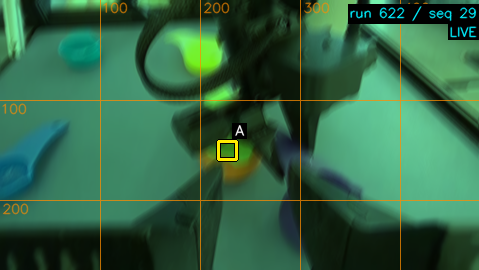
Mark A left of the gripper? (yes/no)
Yes.
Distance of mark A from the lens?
0.241 metres.
